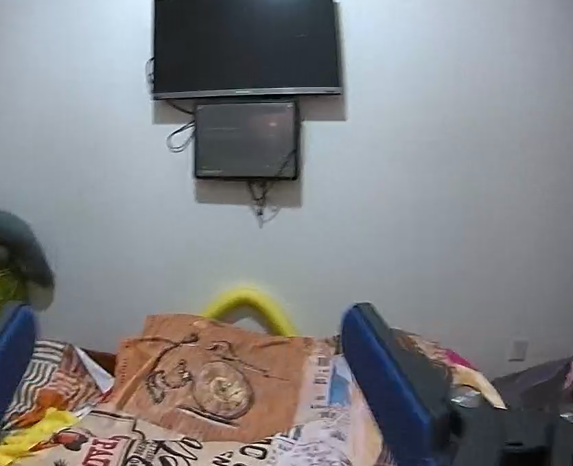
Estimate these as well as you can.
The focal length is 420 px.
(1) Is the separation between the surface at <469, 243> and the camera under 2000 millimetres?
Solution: Yes
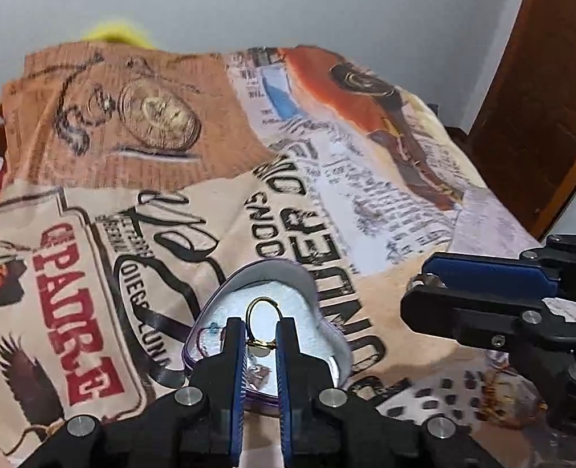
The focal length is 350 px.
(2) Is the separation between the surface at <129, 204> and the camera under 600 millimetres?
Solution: Yes
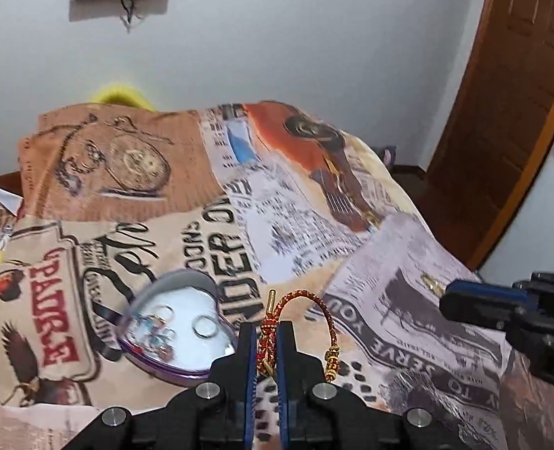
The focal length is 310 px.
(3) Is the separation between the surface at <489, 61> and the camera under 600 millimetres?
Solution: No
